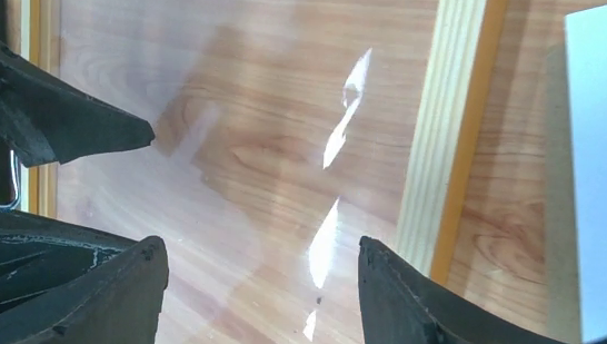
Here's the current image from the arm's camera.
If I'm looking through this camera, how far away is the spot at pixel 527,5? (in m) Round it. 0.15 meters
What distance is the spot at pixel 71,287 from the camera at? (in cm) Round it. 10 centimeters
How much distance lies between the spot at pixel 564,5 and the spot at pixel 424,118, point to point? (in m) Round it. 0.05 meters
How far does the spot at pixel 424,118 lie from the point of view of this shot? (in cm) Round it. 17 centimeters
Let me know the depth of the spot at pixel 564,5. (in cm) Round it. 15 centimeters
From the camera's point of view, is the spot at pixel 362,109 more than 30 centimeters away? no
